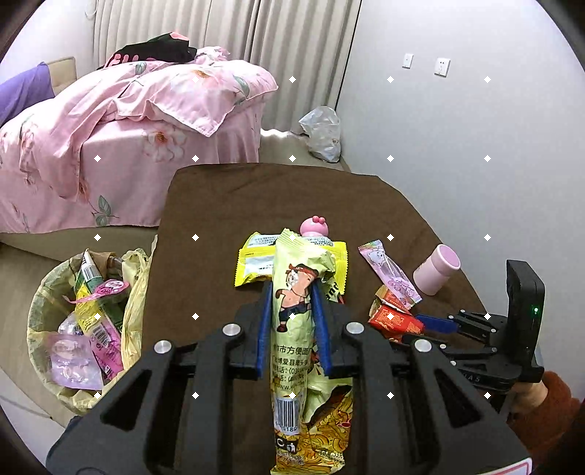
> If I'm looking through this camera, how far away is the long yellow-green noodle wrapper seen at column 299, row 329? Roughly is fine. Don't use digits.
Four inches.
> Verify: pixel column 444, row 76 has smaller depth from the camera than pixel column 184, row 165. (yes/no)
No.
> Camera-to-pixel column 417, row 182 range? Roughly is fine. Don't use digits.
Thirty-five inches.
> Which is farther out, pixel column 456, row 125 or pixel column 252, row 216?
Pixel column 456, row 125.
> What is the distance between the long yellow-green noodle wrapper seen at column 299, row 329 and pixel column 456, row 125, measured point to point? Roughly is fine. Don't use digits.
Thirty-six inches.
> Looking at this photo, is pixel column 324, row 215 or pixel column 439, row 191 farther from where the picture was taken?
Pixel column 439, row 191.
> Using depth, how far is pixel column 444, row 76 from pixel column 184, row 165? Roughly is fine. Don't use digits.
Forty inches.
